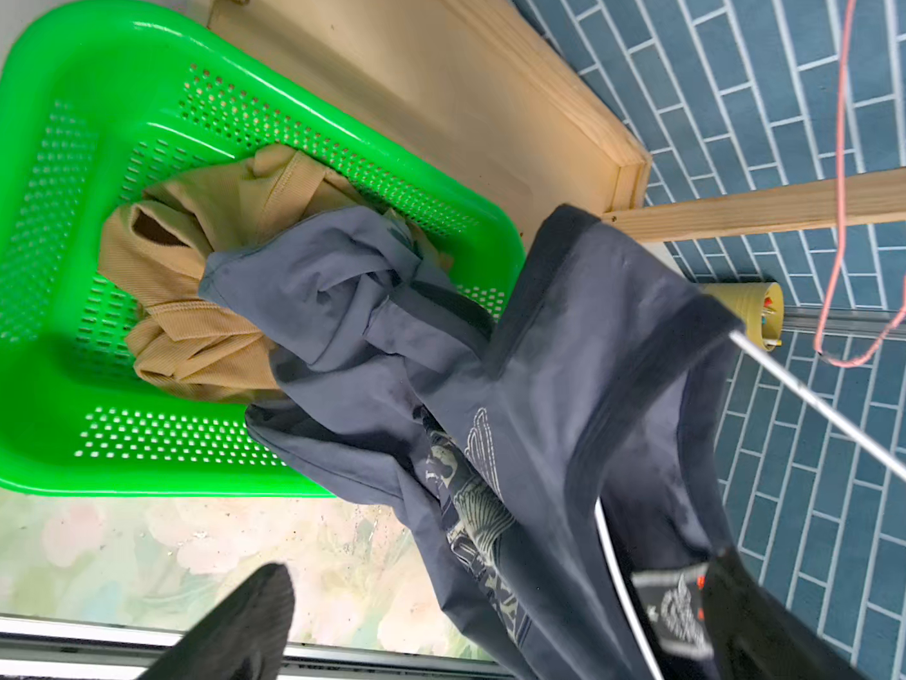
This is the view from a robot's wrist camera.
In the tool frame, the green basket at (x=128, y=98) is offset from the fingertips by 24.6 centimeters to the left, 8.2 centimeters up and 26.2 centimeters forward.
